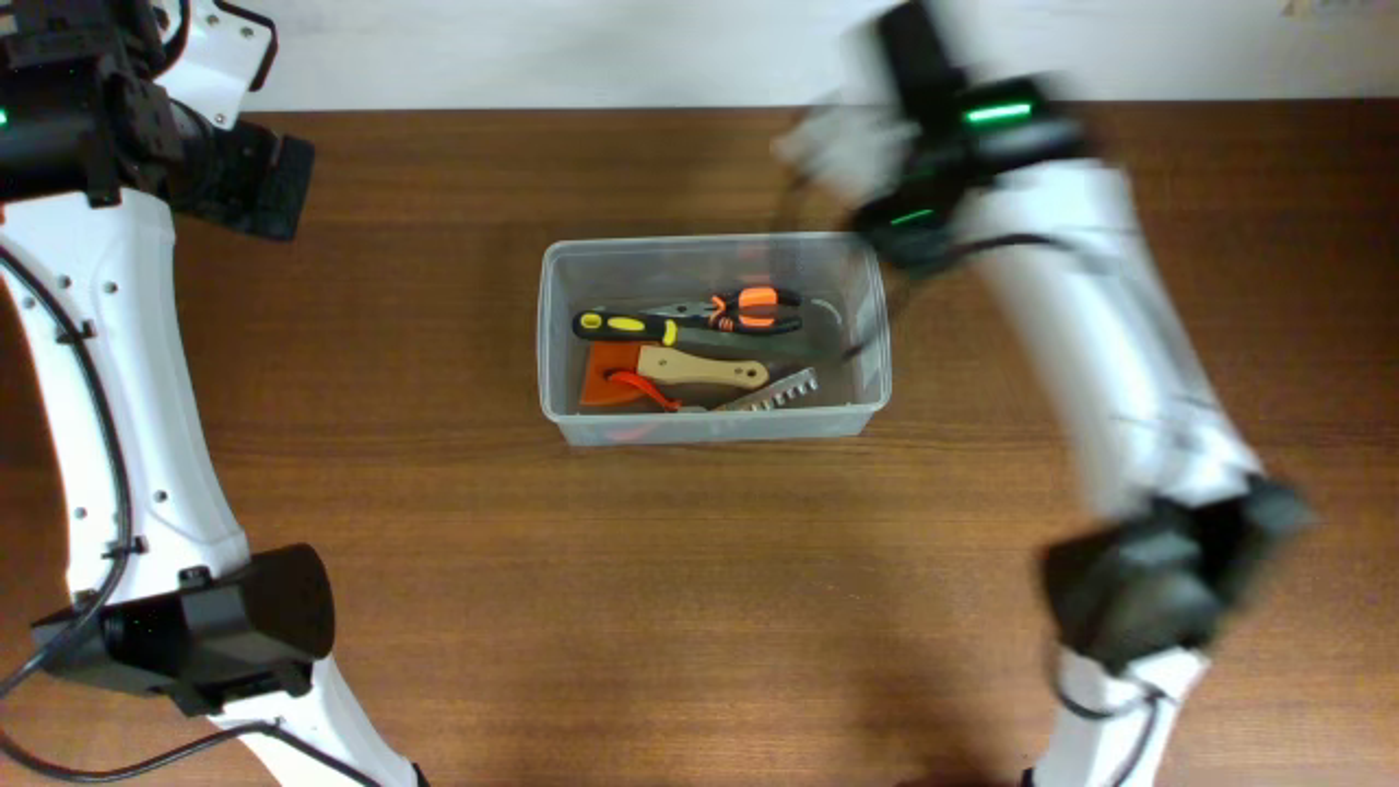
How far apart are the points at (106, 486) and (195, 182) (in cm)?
21.3
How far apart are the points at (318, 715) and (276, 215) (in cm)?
30.9
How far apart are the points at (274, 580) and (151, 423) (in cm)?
9.3
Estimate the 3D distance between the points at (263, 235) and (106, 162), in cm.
21.1
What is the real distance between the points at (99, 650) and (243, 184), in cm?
30.0
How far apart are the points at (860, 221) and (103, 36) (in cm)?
46.4
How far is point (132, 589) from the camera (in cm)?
43.3
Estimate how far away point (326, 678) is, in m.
0.573
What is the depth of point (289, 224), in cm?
63.9
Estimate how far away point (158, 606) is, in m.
0.495
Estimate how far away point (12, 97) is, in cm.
42.4
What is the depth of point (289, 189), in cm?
63.6
